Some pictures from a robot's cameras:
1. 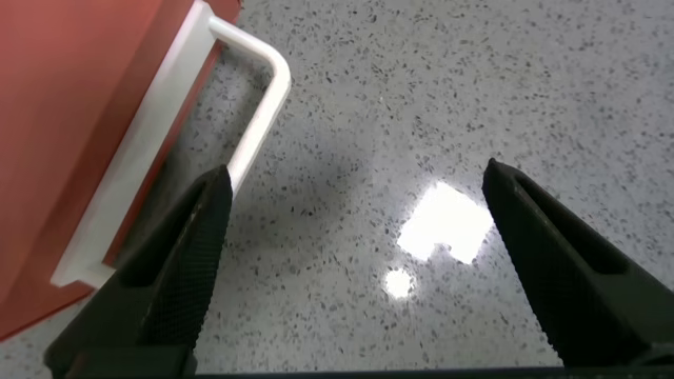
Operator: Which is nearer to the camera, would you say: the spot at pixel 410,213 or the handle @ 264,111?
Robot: the handle @ 264,111
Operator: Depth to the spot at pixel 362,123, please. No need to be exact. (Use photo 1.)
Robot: About 221 mm.
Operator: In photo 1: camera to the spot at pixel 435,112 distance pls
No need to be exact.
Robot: About 224 mm from the camera.
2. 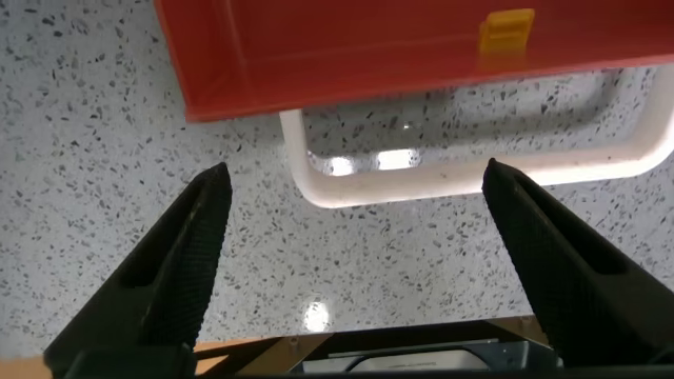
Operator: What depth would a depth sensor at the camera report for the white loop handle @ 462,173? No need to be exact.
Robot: 137 mm from the camera.
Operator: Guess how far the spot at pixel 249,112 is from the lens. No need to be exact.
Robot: Its depth is about 84 mm.
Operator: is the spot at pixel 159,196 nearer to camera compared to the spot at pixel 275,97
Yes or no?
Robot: No.
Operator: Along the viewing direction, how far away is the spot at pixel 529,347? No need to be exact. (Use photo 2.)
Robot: Looks like 302 mm.
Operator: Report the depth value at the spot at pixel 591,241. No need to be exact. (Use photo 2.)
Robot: Roughly 84 mm from the viewpoint.
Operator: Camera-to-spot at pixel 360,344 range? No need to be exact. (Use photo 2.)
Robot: It's roughly 309 mm from the lens.
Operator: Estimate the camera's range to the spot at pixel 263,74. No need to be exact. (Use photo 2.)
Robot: I'd say 134 mm.
